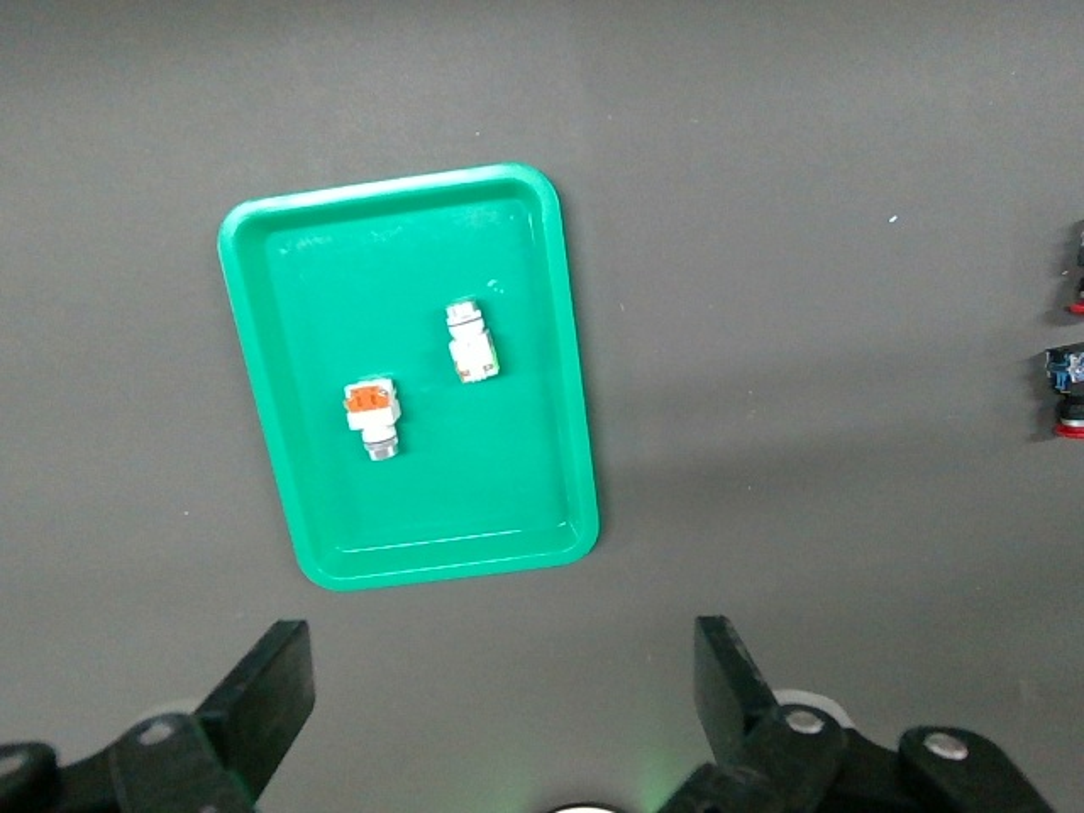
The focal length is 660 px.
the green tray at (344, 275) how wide 0.261 m
